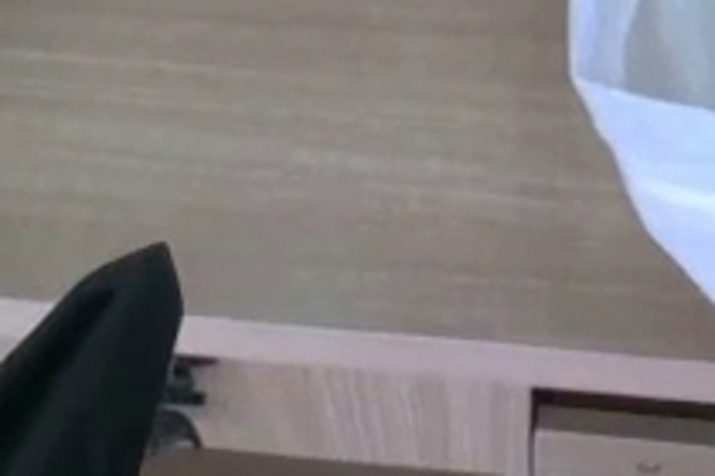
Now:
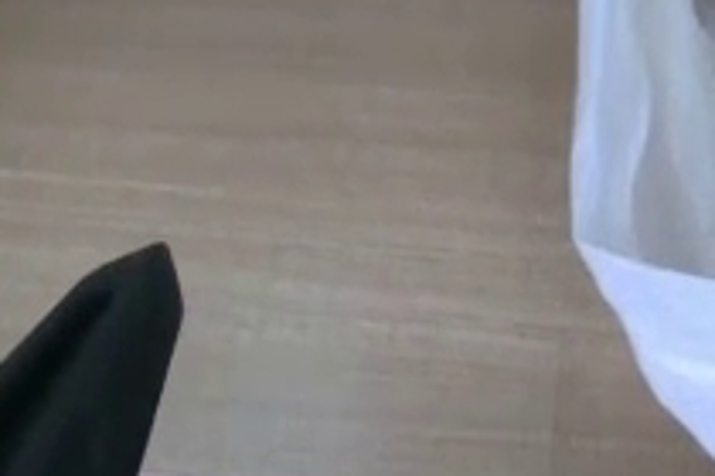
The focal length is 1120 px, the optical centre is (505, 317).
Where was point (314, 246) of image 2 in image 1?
[329, 119]
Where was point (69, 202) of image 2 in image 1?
[100, 80]
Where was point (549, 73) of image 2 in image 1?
out of view
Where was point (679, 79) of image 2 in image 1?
out of view
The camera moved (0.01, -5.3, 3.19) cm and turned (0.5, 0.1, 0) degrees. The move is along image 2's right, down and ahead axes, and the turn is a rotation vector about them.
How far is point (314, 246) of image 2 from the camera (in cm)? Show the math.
In image 1: (329, 119)
Lens distortion: small
With the camera's turn undone = (329, 119) rotated by (-0.5, -0.1, 0) degrees = (327, 129)
Disparity in y = 129 - 246 = -117 px
Pixels from centre = 129 - 317 = -188 px
Depth = (focal length * move down - pixels from centre * move ahead) / disparity = (1120 * (-5.3) - (-188) * 3.19) / (-117) = (-5936 - (-599.72)) / (-117) = -5336.28 / (-117) = 45.6 cm
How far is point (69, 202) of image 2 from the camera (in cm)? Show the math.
In image 1: (100, 80)
Lens distortion: small
With the camera's turn undone = (100, 80) rotated by (-0.5, -0.1, 0) degrees = (99, 90)
Disparity in y = 90 - 202 = -112 px
Pixels from centre = 90 - 317 = -227 px
Depth = (focal length * move down - pixels from centre * move ahead) / disparity = (1120 * (-5.3) - (-227) * 3.19) / (-112) = (-5936 - (-724.13)) / (-112) = -5211.87 / (-112) = 46.5 cm
